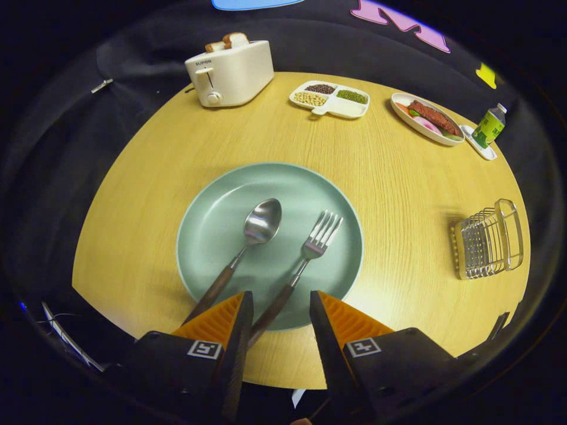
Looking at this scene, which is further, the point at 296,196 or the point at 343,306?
the point at 296,196

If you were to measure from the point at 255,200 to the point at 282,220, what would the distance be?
0.147 feet

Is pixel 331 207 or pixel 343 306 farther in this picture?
pixel 331 207

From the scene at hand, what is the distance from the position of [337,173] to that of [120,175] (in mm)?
434

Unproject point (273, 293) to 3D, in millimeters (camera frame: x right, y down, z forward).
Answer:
(-11, 98, 190)

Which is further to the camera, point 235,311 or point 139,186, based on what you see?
point 139,186

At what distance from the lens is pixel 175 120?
36.6cm

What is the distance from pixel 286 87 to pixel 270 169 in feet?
1.127

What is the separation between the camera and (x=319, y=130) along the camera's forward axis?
0.997ft

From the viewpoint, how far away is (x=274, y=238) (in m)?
0.219

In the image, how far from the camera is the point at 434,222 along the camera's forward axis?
0.212 m

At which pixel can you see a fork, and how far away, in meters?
[310, 248], 0.209 meters

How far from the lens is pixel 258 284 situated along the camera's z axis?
19.5 centimetres

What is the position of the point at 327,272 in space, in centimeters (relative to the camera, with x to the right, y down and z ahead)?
(4.7, 7.3, 19.4)

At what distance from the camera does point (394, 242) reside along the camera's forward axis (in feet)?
0.682

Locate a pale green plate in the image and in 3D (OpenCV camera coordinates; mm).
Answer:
[212,218], at (-87, 8, 229)

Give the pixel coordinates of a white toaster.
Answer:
[230,74]

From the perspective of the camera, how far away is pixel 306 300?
18.1 cm

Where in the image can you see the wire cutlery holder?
(487, 240)

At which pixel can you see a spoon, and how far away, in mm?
[253,232], 218 mm

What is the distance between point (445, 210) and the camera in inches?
8.55

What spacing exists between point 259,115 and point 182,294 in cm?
37.2

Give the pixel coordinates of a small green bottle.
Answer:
[489, 126]
